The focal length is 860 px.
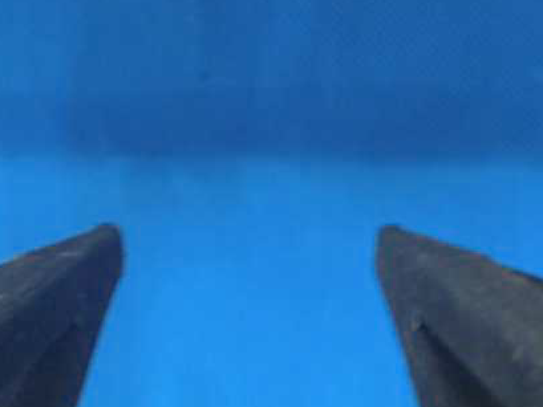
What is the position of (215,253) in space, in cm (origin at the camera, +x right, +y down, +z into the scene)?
(-1.4, 1.2, 21.0)

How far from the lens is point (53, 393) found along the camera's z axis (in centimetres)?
13.3

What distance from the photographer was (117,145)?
0.668 ft

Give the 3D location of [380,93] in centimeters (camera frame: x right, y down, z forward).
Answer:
(2.6, -2.6, 20.6)

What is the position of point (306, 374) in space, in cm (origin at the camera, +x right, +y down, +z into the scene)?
(0.9, 4.3, 21.8)

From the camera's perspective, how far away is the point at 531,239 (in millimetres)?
215

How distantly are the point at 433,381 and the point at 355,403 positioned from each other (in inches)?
3.51

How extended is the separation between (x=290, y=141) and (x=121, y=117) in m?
0.040

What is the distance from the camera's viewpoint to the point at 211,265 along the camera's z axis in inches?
8.30

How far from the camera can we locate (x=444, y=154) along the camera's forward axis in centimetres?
21.0

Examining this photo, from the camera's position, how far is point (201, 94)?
203 mm

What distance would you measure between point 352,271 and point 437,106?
0.045 metres

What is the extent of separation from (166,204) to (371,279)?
0.176ft

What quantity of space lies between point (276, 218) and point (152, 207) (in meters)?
0.030

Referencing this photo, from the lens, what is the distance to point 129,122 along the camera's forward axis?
203mm

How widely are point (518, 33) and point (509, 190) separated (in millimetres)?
37

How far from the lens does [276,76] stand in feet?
0.668

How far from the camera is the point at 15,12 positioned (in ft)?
0.641
